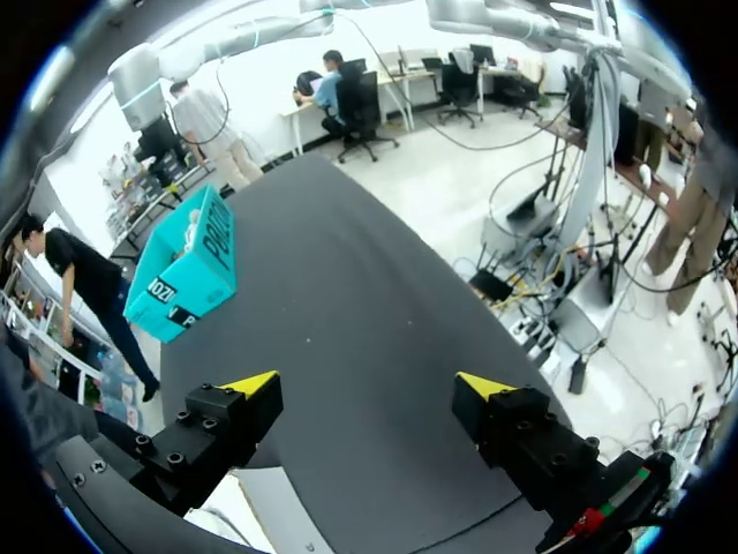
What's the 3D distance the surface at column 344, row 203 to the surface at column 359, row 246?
17.0 centimeters
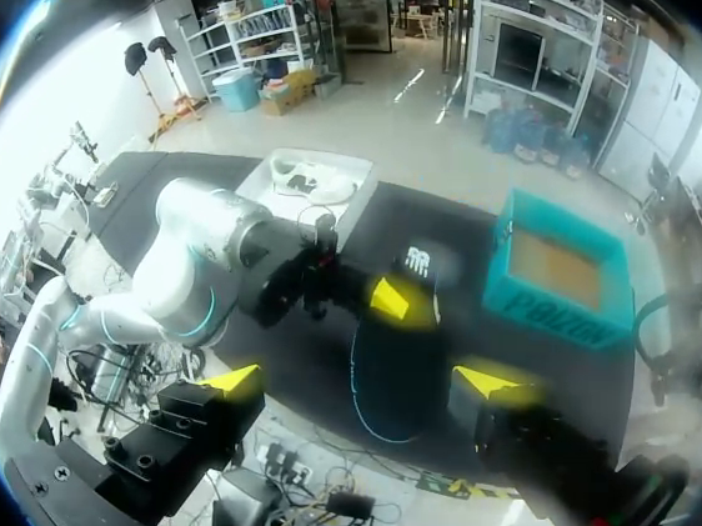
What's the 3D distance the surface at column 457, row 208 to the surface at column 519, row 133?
190.4 centimeters
